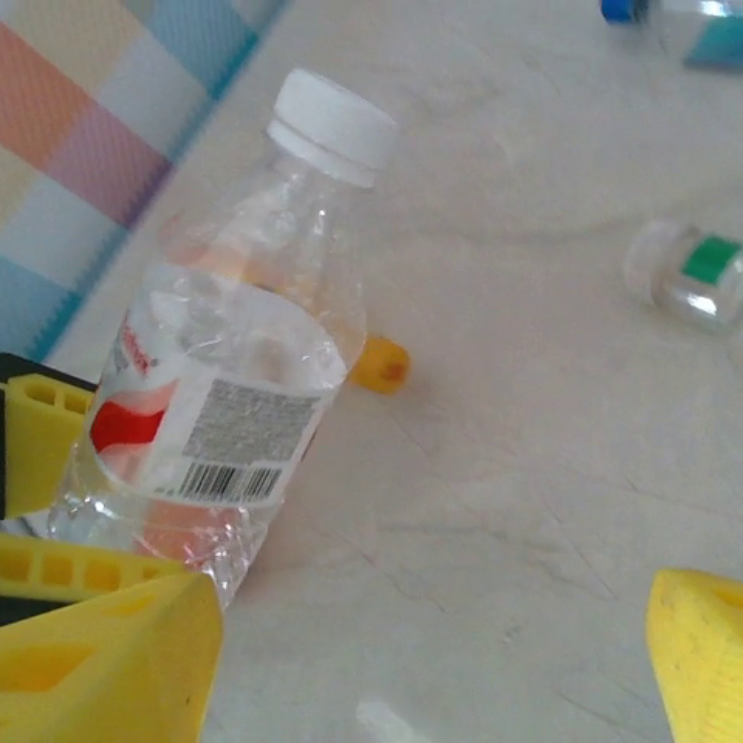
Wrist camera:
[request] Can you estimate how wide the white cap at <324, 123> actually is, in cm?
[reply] 2.0 cm wide.
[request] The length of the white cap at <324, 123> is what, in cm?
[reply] Roughly 3.1 cm at its longest.
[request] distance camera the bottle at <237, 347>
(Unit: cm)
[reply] Estimated at 16.3 cm.
